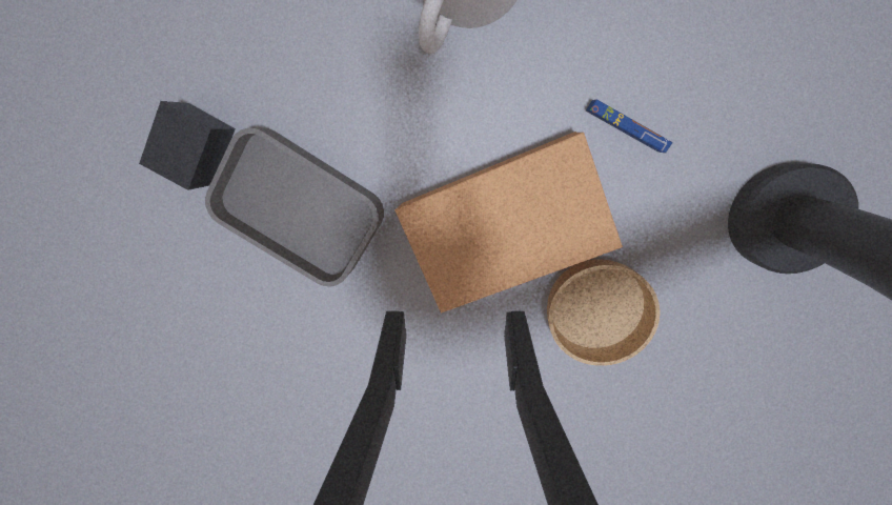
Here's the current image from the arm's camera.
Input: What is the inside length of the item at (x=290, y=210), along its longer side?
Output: 13.0 cm
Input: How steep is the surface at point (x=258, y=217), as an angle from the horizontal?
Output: 0 deg
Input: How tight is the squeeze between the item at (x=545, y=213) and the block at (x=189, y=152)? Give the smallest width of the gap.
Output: 15.8 cm
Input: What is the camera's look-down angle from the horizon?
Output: 74 deg
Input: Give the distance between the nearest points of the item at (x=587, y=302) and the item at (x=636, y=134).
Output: 9.5 cm
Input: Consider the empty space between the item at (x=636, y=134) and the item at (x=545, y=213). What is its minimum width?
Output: 1.8 cm
